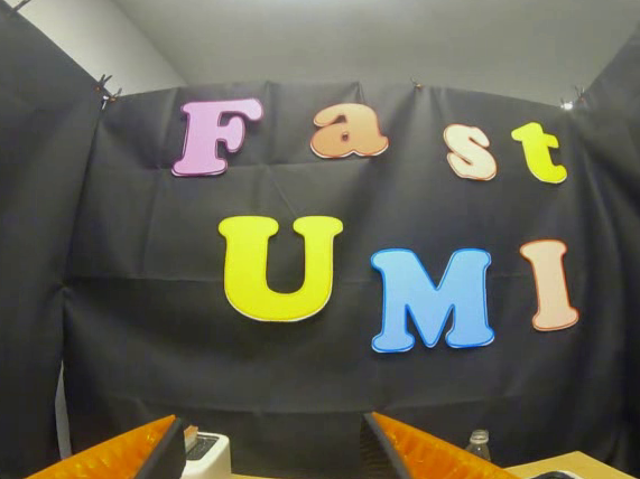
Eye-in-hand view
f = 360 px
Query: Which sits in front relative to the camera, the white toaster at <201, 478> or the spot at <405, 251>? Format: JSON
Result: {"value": "white toaster at <201, 478>"}
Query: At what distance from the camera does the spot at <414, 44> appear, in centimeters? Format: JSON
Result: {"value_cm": 154.5}
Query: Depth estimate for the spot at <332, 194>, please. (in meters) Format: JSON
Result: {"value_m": 0.920}
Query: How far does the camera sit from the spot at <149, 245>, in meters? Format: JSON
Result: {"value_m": 0.873}
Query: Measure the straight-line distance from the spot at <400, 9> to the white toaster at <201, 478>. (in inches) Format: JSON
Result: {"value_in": 79.6}
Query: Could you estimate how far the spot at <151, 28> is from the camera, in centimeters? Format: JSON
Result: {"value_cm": 138.2}
